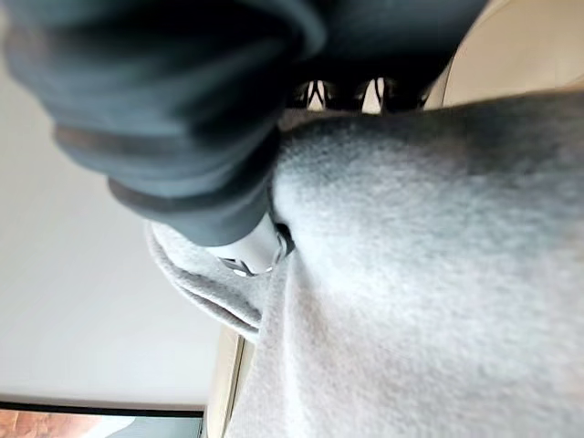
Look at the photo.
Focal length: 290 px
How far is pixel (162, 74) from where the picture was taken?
0.048 metres
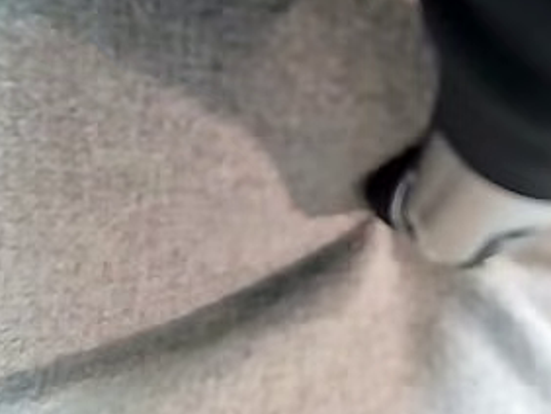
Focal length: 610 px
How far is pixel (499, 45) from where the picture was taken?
0.062 metres
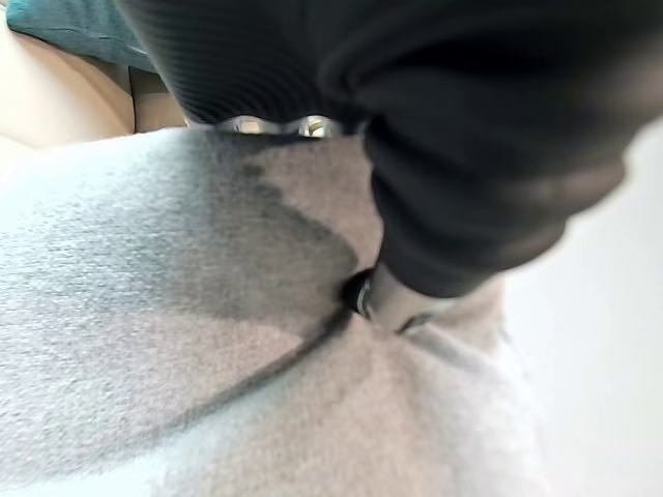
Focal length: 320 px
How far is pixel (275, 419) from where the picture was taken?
0.102 metres
